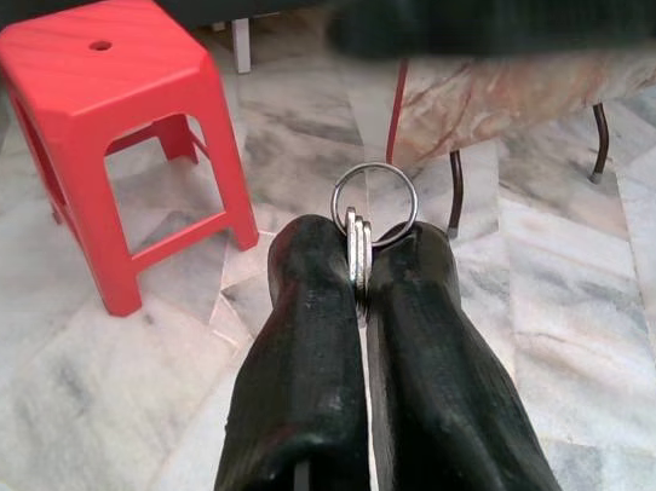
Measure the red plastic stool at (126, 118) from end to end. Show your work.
Physical size ≈ 45.3 cm
Opposite edges: (84, 6), (177, 250)
Size in the image = √((177 − 84)² + (250 − 6)²) = 261 px
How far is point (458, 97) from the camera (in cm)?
84.9
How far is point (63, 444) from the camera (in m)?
0.831
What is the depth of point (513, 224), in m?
1.184
